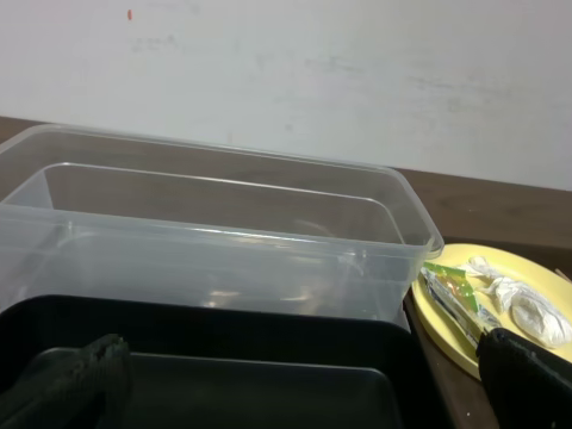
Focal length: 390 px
**Question:** Does the camera see the spot at (61,162) from a shorter distance than the spot at (92,230)? Yes or no?
**Answer:** no

**Question:** Say the depth of the spot at (342,157). [centimetres] Reply in plain English.
**Answer:** As far as I can tell, the spot at (342,157) is 60.8 cm from the camera.

**Question:** Depth ordering question: the spot at (196,79) in front of the spot at (234,260) relative to the camera? Yes or no?
**Answer:** no

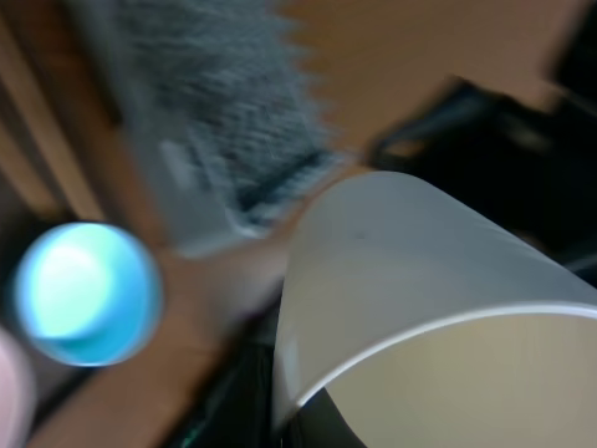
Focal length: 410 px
**Question:** Does the camera see the spot at (486,98) from a shorter distance than the spot at (106,229)? Yes or no?
**Answer:** yes

**Question:** Say the depth of the spot at (316,84). [centimetres] Reply in plain English.
**Answer:** As far as I can tell, the spot at (316,84) is 89.2 cm from the camera.

**Question:** Depth ordering question: the spot at (281,239) in front of the spot at (296,191) relative to the camera? Yes or no?
**Answer:** no

